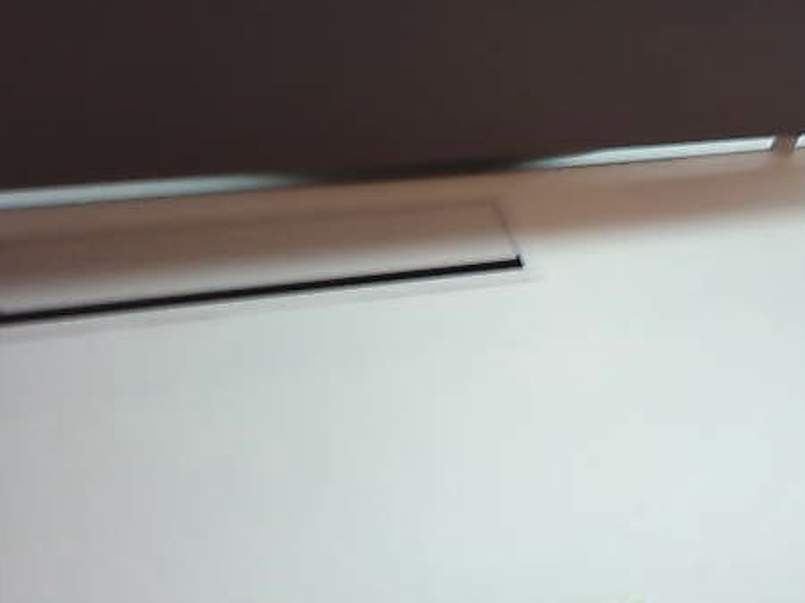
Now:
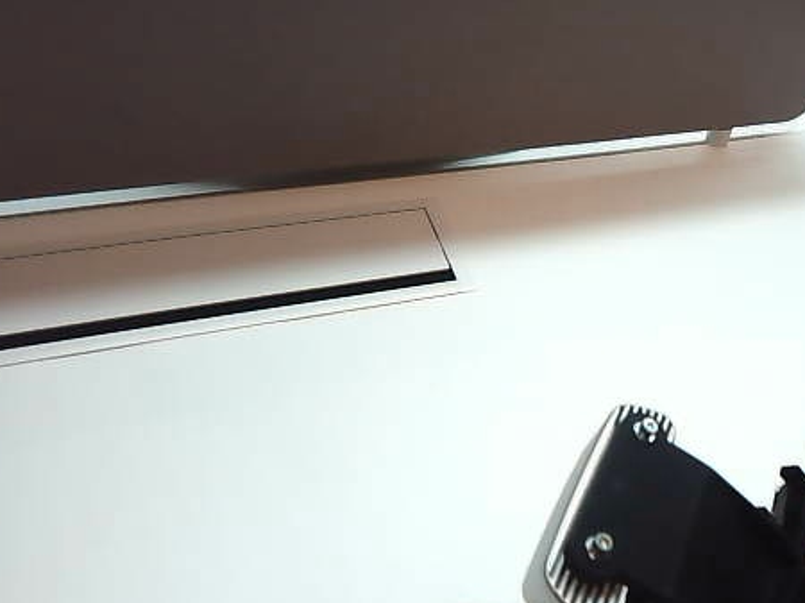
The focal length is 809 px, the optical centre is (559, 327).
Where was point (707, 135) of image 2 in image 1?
[774, 141]
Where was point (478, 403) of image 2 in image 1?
[545, 384]
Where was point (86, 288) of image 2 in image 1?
[169, 267]
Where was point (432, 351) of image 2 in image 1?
[499, 334]
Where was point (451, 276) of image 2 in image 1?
[519, 266]
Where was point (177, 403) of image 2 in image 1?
[253, 373]
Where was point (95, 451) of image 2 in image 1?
[173, 414]
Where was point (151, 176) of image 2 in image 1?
[234, 164]
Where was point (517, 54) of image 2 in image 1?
[589, 52]
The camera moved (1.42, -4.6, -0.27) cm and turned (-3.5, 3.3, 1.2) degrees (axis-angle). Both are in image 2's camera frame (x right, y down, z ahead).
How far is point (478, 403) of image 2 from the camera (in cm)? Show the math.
In image 1: (545, 384)
Lens distortion: small
With the camera's turn undone = (545, 384) rotated by (3.5, -3.3, -1.2) degrees = (499, 335)
Disparity in y = 335 - 403 = -68 px
Pixels from centre = 335 - 327 = 8 px
Depth = (focal length × move down - pixels from centre × move ahead) / disparity = (809 × (-4.6) - 8 × (-0.27)) / (-68) = (-3721.4 - (-2.16)) / (-68) = -3719.24 / (-68) = 54.7 cm
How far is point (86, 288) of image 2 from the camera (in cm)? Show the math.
In image 1: (169, 267)
Lens distortion: small
With the camera's turn undone = (169, 267) rotated by (3.5, -3.3, -1.2) degrees = (105, 223)
Disparity in y = 223 - 288 = -65 px
Pixels from centre = 223 - 327 = -104 px
Depth = (focal length × move down - pixels from centre × move ahead) / disparity = (809 × (-4.6) - (-104) × (-0.27)) / (-65) = (-3721.4 - 28.08) / (-65) = -3749.48 / (-65) = 57.7 cm
